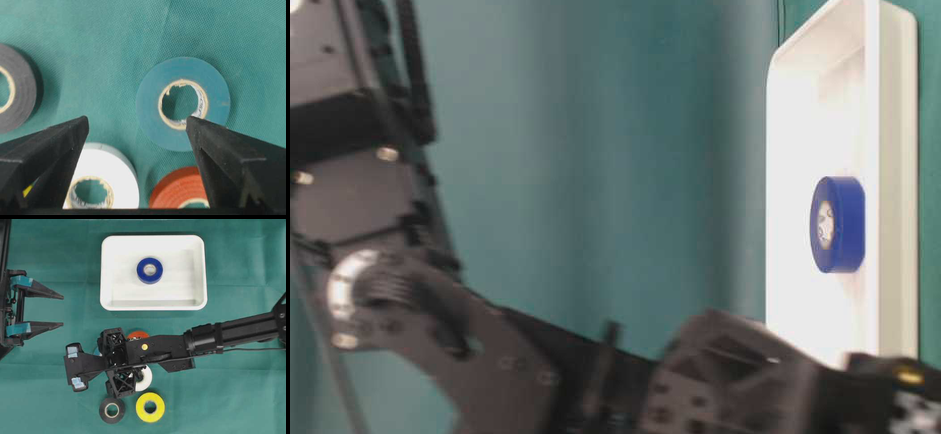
(1) Quick one: depth of the teal tape located at (183, 103) in meters? Digits only.
Solution: 0.230
(2) Quick one: depth of the spot at (156, 177) in meters? Digits only.
Solution: 0.245
(3) Quick one: depth of the spot at (186, 80) in meters? Digits only.
Solution: 0.216
(4) Quick one: depth of the spot at (39, 77) in meters? Digits only.
Solution: 0.220
(5) Quick one: depth of the spot at (157, 24) in meters? Digits only.
Solution: 0.224
(6) Quick one: depth of the spot at (46, 108) in meters? Digits only.
Solution: 0.231
(7) Measure the teal tape located at (183, 103) to the spot at (108, 177), straight line. Measure in meters. Digits only.
Solution: 0.082
